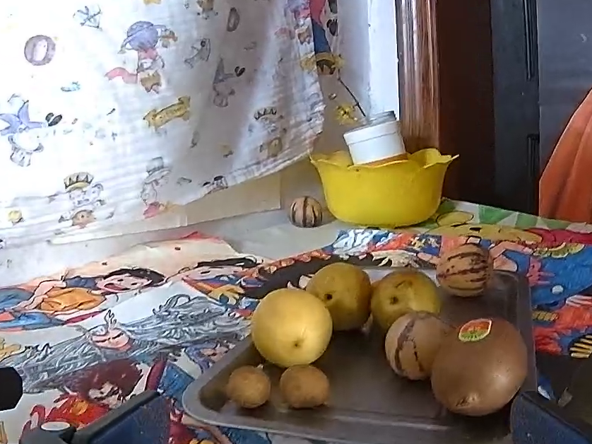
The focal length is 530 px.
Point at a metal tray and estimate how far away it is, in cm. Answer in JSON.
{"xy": [363, 418], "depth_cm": 29.9}
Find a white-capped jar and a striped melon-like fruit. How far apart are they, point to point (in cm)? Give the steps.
White-capped jar: pixel (375, 142), depth ~ 72.5 cm
Striped melon-like fruit: pixel (414, 345), depth ~ 32.4 cm
Difference across the image ~ 22.4 cm
Depth difference = 72.5 - 32.4 = 40.1 cm
Distance = sqrt(difference across the image**2 + depth difference**2) = sqrt(22.4**2 + 40.1**2) = 45.9 cm
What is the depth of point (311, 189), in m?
0.847
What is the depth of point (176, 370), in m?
0.343
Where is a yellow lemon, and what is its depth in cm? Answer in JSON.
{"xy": [292, 327], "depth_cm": 34.4}
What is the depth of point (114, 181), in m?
0.548
